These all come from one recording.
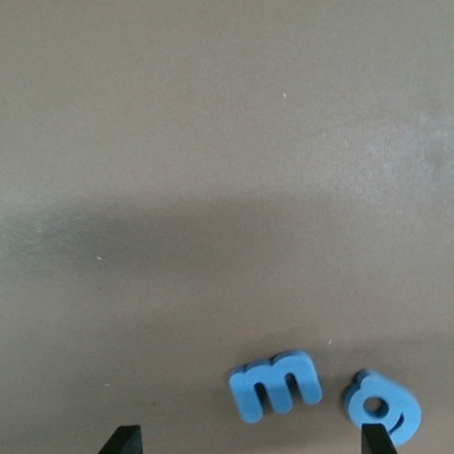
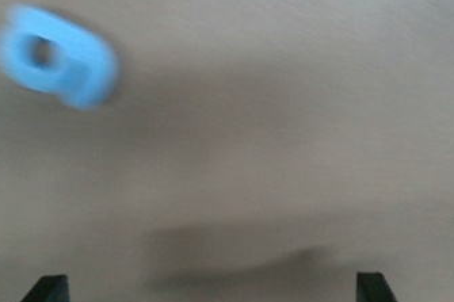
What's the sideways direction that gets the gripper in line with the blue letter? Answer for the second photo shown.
left
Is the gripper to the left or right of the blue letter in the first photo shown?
left
